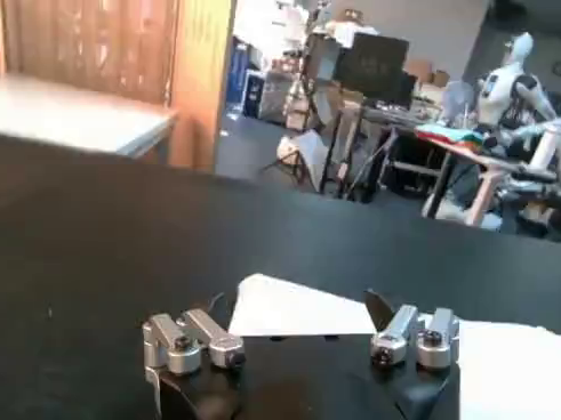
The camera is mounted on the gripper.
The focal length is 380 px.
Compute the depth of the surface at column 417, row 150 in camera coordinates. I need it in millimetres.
Approximately 4225 millimetres.
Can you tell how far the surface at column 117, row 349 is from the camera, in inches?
Approximately 9.6 inches.
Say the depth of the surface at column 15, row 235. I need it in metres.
Approximately 0.337 metres.
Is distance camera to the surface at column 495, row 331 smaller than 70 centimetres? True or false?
True.
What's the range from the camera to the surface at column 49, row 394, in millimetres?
Approximately 204 millimetres.
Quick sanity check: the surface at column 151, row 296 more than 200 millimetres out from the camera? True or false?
True.
